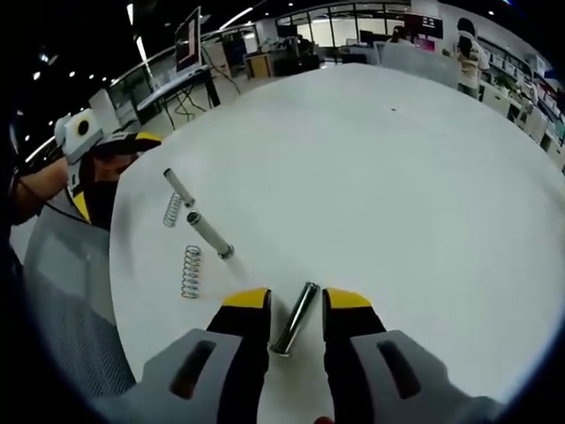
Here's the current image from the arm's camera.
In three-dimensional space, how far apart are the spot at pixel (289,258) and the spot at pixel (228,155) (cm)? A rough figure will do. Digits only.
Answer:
21
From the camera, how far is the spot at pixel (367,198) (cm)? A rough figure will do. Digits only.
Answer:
18
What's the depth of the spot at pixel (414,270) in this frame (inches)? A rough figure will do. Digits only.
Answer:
5
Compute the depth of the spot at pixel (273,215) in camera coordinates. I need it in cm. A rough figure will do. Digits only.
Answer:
18
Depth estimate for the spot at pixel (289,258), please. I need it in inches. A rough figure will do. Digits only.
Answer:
6
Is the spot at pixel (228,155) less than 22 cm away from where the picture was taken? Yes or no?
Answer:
no
